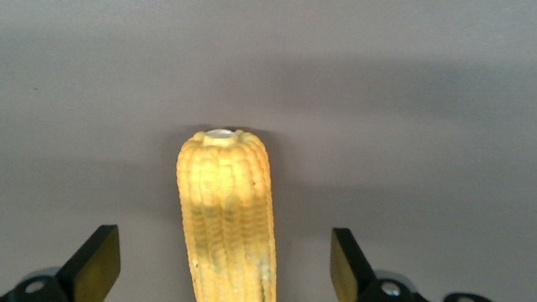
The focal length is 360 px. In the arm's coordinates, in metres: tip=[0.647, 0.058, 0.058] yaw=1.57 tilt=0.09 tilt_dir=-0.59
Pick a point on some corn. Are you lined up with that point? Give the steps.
Corn: pixel (224, 206)
Spot straight below the gripper: (231, 221)
Gap right in the image ~ -0.003 m
Gap up in the image ~ 0.008 m
Image right, in the arm's axes = (cos(yaw), sin(yaw)) = (cos(1.57), sin(1.57)) = (0.001, 1.000)
Image up, in the arm's axes = (-sin(yaw), cos(yaw)) = (-1.000, 0.001)
Move = gap right * image right + gap up * image up = -0.003 * (0.001, 1.000) + 0.008 * (-1.000, 0.001) = (-0.008, -0.003) m
Goal = tip + move = (0.647, 0.058) + (-0.008, -0.003) = (0.639, 0.055) m
Distance to move = sqrt((-0.008)**2 + (-0.003)**2) = 0.009 m
Lined up (within 0.02 m)? 0.009 < 0.02, so yes
